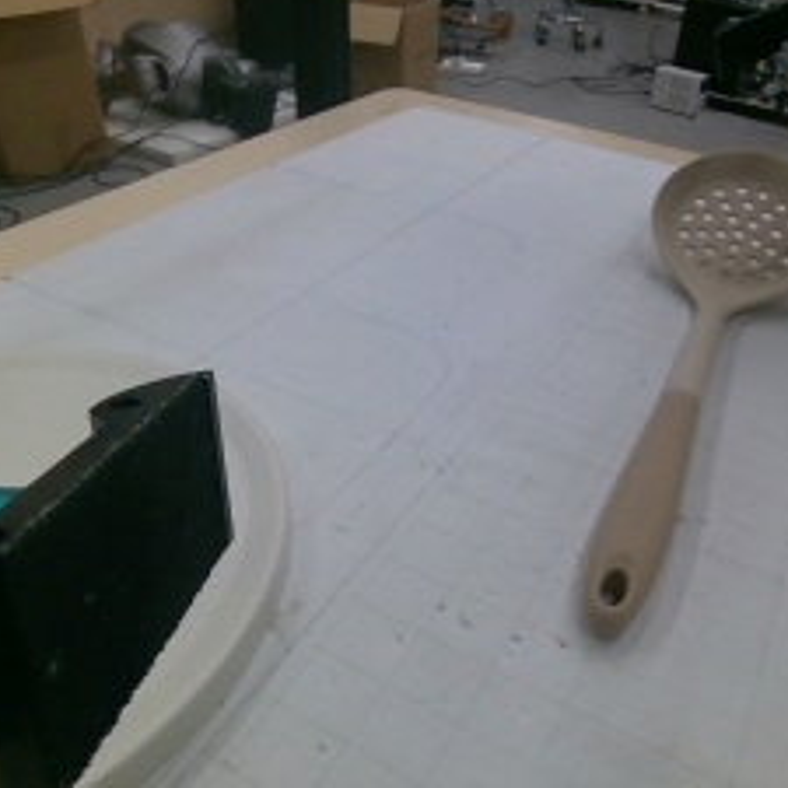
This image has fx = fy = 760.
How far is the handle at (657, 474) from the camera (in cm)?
27.1
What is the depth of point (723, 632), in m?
0.24
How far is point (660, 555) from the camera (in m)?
0.25
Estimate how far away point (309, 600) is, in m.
0.24
